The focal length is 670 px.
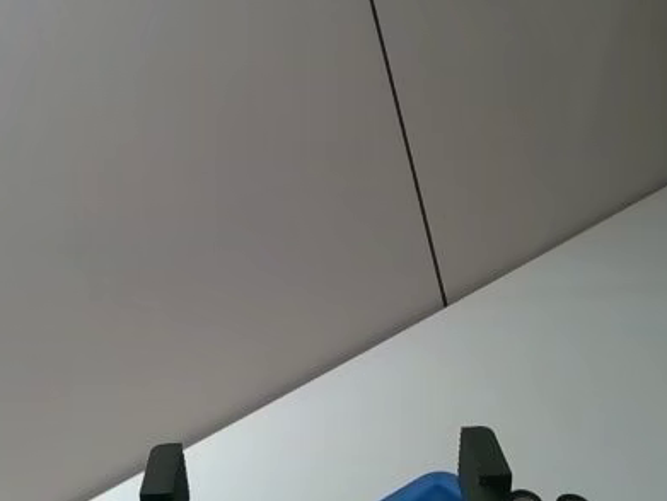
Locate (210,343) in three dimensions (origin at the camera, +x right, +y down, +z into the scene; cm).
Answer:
(-10.0, 7.5, 54.2)

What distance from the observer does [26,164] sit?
17.64 inches

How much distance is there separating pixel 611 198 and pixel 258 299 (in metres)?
0.432

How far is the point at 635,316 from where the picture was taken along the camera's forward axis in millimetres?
565

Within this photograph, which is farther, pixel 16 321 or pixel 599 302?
pixel 599 302

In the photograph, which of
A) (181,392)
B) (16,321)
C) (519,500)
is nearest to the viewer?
(519,500)

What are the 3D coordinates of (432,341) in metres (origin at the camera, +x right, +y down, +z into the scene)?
(0.087, 0.081, 0.608)

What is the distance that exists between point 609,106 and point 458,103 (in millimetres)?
206

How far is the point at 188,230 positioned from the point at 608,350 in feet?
1.101

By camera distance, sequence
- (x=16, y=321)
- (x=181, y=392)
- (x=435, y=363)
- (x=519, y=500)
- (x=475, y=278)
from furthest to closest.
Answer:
(x=475, y=278) > (x=435, y=363) > (x=181, y=392) > (x=16, y=321) > (x=519, y=500)

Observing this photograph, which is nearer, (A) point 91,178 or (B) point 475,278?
(A) point 91,178

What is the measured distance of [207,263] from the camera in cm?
53.0

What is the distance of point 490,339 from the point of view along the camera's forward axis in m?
0.588

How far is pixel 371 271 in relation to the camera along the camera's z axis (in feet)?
2.016

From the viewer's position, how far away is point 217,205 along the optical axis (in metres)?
0.527

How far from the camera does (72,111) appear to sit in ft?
1.505

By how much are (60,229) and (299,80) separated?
22.3 cm

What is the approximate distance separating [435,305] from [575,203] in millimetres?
205

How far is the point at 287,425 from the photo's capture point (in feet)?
1.769

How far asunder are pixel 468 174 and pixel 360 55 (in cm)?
16.3

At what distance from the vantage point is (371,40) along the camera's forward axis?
22.67 inches

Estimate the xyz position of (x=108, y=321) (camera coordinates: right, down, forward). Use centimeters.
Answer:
(-16.9, 5.3, 49.5)

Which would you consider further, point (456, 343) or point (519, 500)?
point (456, 343)
